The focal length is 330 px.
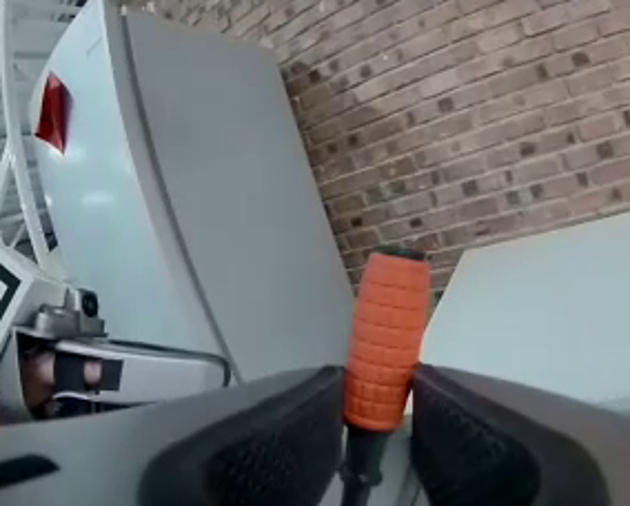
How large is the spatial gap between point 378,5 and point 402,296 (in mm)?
997

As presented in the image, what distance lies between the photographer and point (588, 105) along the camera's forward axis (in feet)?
1.963

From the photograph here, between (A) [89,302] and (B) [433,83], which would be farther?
(B) [433,83]

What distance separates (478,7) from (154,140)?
834 millimetres

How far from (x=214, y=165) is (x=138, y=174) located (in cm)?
17.9

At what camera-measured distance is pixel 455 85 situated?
759 millimetres

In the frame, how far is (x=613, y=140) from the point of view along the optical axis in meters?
0.593

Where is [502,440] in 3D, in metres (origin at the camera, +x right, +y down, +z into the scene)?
(0.042, 0.046, 0.068)

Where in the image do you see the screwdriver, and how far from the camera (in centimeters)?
(384, 329), 11.1 centimeters

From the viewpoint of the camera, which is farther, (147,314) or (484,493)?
(147,314)

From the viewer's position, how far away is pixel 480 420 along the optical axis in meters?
0.077

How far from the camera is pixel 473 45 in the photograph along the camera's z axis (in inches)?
27.49

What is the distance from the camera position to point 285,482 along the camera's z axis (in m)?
0.090

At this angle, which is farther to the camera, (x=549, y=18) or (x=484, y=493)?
(x=549, y=18)

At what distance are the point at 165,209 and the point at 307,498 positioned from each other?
0.579 m

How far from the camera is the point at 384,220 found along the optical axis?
0.996 metres

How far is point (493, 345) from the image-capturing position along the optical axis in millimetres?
457

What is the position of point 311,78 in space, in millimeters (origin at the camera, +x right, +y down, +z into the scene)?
(-24, -544, 971)
